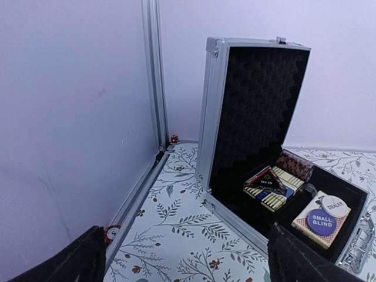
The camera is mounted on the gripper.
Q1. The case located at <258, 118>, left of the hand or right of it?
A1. right

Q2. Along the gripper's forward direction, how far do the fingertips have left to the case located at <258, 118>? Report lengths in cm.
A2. 20.4

